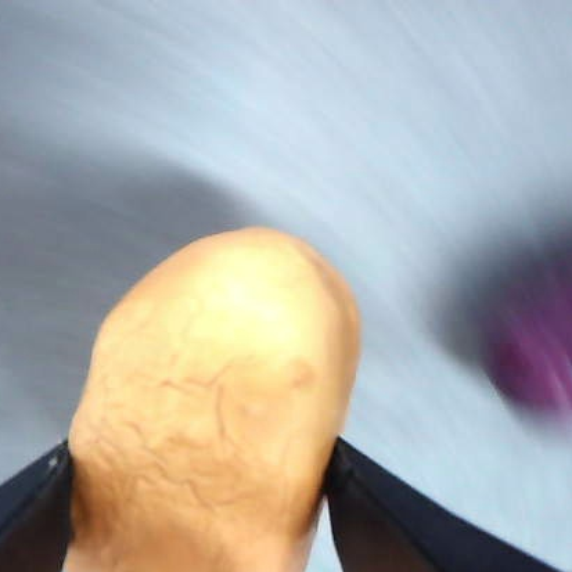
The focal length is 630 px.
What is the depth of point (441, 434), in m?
0.192
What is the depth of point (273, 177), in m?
0.192
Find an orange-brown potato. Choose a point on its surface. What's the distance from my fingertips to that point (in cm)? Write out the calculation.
Where the fingertips would meet: pixel (199, 460), depth ≈ 13.3 cm
Orange-brown potato: pixel (209, 416), depth ≈ 10.7 cm
Ahead = object depth - fingertip depth = 10.7 - 13.3 = -2.6 cm
Right of the fingertips ≈ 0.2 cm
Down from the fingertips ≈ -1.3 cm
Distance = sqrt(ahead^2 + right^2 + down^2) = sqrt((-2.6)^2 + 0.2^2 + (-1.3)^2) = 2.9 cm
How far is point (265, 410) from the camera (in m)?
0.107
